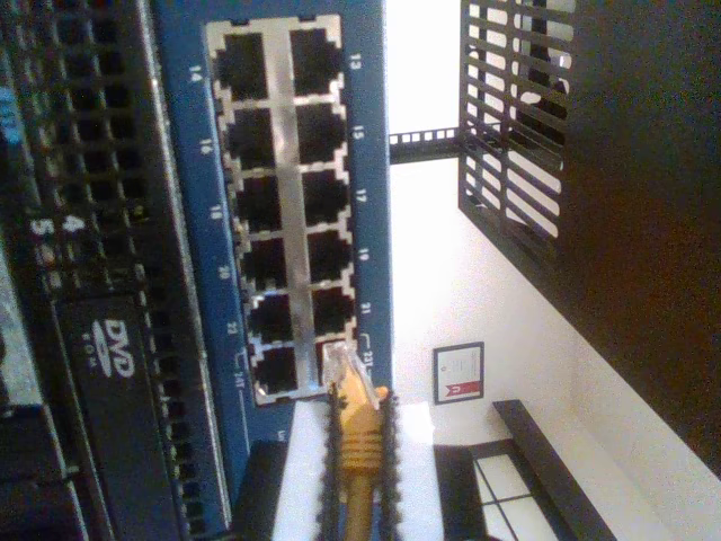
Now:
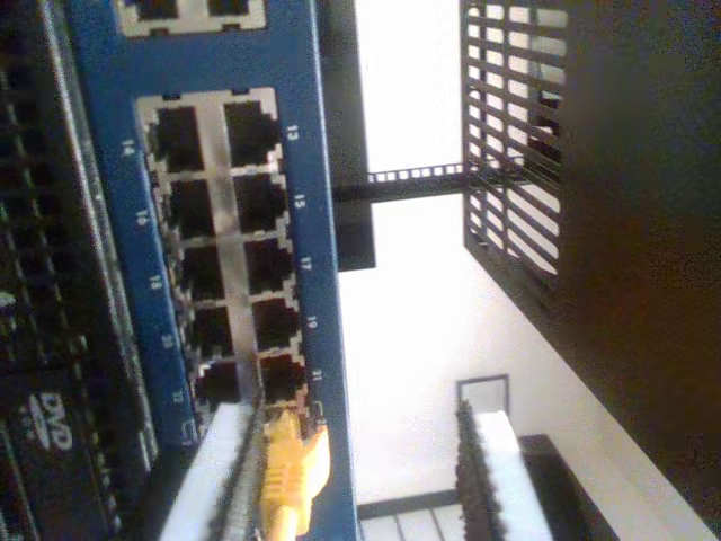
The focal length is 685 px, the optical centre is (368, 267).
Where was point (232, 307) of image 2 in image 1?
[288, 238]
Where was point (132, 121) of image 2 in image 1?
[201, 47]
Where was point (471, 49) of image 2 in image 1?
[472, 7]
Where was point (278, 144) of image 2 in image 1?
[341, 74]
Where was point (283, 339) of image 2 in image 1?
[335, 272]
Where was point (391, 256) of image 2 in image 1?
hidden
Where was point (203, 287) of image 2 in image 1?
[260, 219]
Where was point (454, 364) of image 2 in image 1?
[432, 333]
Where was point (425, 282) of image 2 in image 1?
[403, 250]
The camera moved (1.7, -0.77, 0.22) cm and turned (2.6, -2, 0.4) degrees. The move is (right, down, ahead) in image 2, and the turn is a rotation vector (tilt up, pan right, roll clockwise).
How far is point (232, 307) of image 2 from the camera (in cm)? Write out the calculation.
Match in image 1: (288, 238)
Lens distortion: small
Without the rotation = (288, 238) rotated by (-2.6, 2, -0.4) degrees = (312, 270)
Parallax in x = 312 − 232 = 80 px
Pixels from centre = 312 − 368 = -56 px
Depth = (focal length × move right − pixels from centre × move ahead) ÷ parallax = (685 × 1.7 − (-56) × 0.22) ÷ 80 = (1164.5 − (-12.32)) ÷ 80 = 1176.82 ÷ 80 = 14.7 cm
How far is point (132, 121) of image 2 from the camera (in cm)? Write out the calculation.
Match in image 1: (201, 47)
Lens distortion: small
Without the rotation = (201, 47) rotated by (-2.6, 2, -0.4) degrees = (227, 83)
Parallax in x = 227 − 132 = 95 px
Pixels from centre = 227 − 368 = -141 px
Depth = (focal length × move right − pixels from centre × move ahead) ÷ parallax = (685 × 1.7 − (-141) × 0.22) ÷ 95 = (1164.5 − (-31.02)) ÷ 95 = 1195.52 ÷ 95 = 12.6 cm
